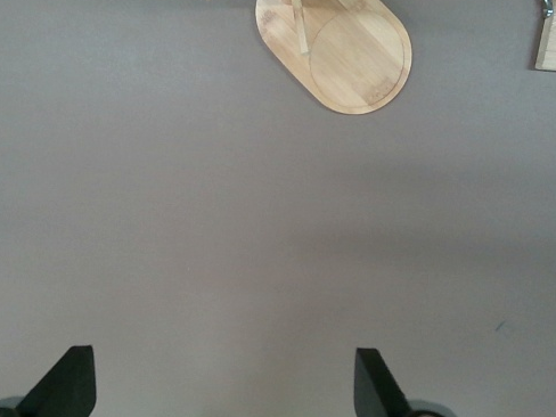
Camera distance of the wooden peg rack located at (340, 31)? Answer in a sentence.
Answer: The distance from the camera to the wooden peg rack located at (340, 31) is 557 millimeters.
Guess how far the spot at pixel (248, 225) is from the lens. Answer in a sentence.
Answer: The distance between the lens and the spot at pixel (248, 225) is 624 millimeters.
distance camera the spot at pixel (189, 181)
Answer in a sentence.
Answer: The depth at the spot at pixel (189, 181) is 610 millimeters.
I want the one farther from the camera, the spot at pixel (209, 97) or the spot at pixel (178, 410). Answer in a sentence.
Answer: Checking the spot at pixel (209, 97) against the spot at pixel (178, 410), the farther from the camera turns out to be the spot at pixel (178, 410).
